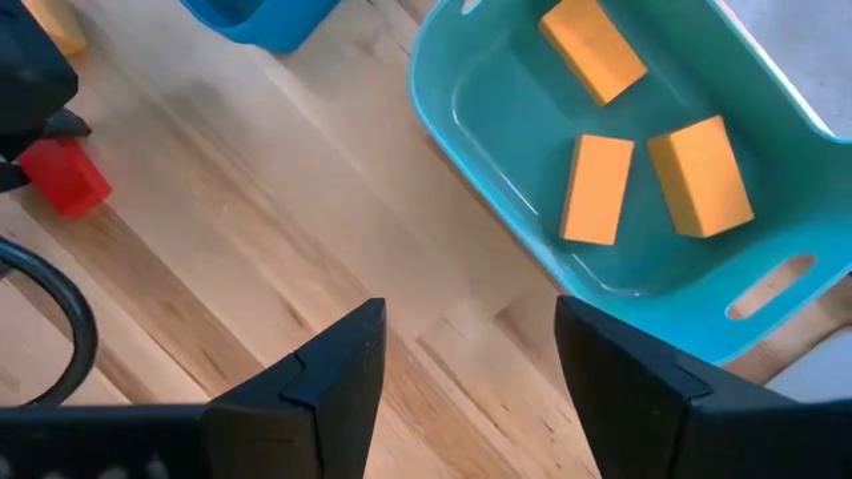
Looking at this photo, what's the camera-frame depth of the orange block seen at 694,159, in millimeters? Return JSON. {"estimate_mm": 230}
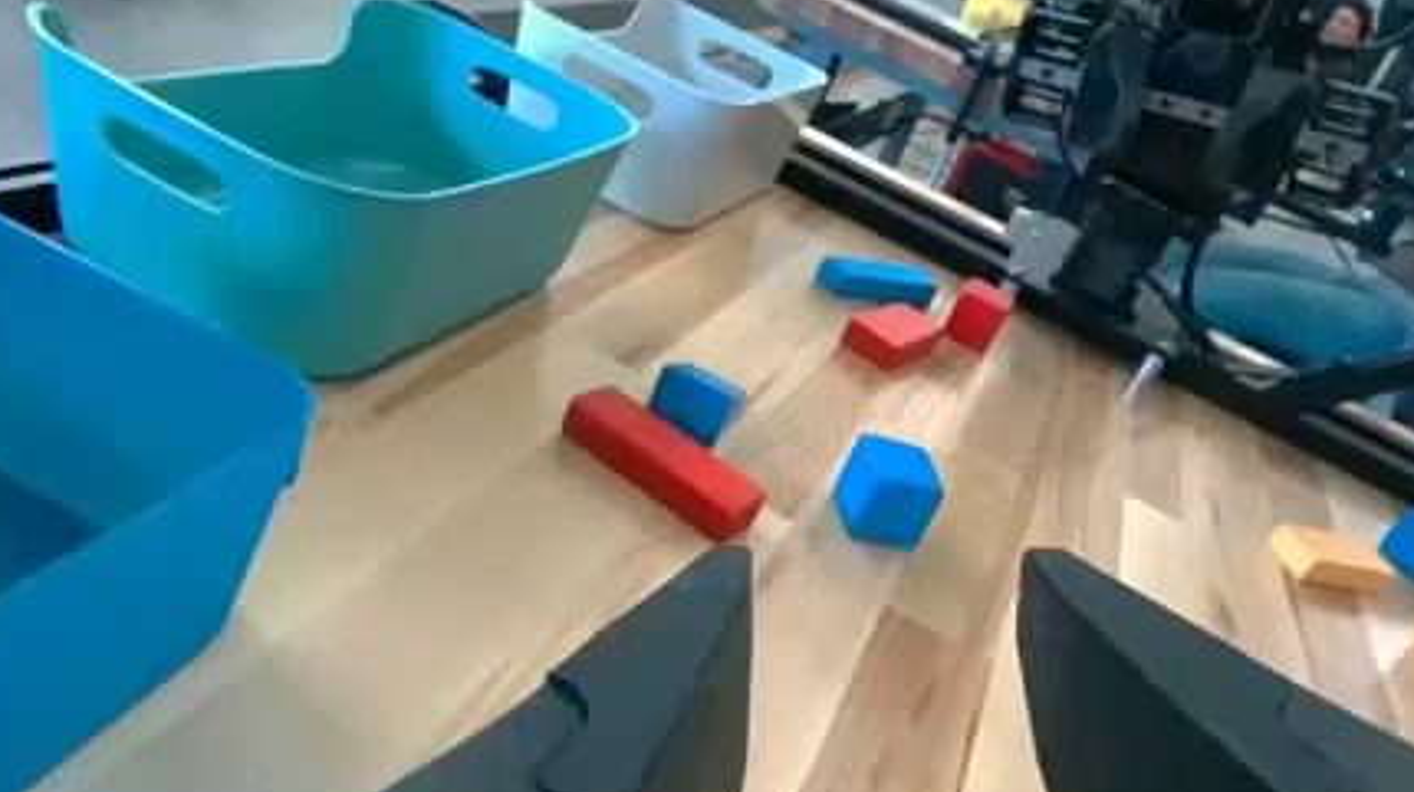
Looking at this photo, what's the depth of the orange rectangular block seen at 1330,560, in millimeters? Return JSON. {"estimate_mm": 534}
